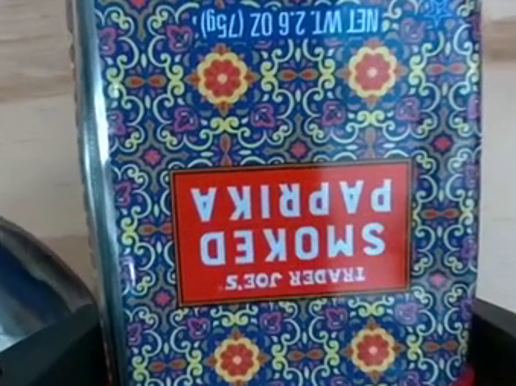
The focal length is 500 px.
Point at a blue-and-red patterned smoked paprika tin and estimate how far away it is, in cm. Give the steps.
Pixel: (279, 76)
Edge pixels: (87, 200), (477, 200)
Size in pixels = 477 − 87 = 390 px
Actual size ≈ 6.2 cm
Depth = focal length × actual size / size in pixels = 500 × 6.2 / 390 = 7.9 cm
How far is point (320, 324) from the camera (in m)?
0.081
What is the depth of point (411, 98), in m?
0.076
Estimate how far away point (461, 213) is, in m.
0.080
